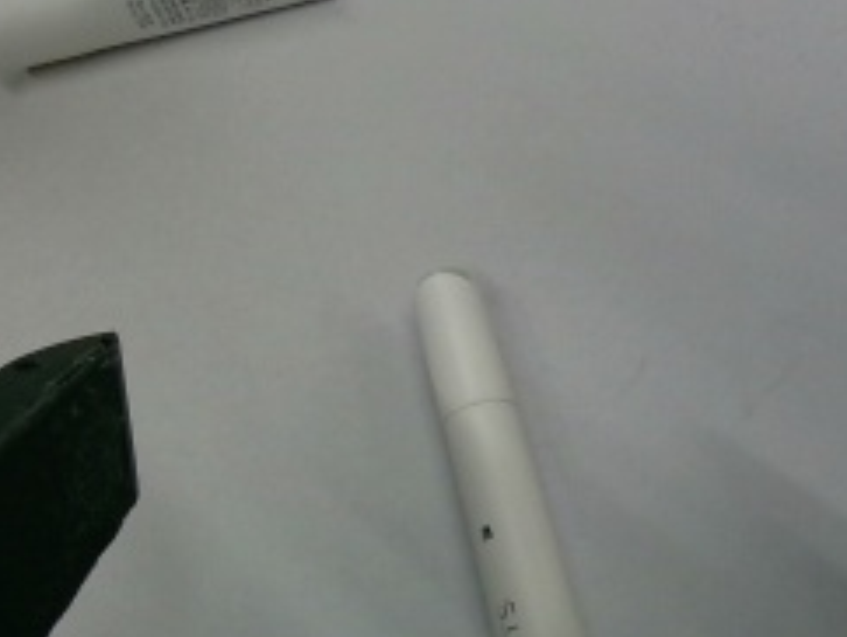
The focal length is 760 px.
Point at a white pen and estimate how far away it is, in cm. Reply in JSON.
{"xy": [502, 498], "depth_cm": 11.3}
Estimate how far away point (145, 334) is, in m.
0.153
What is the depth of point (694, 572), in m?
0.115
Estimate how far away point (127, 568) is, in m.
0.129
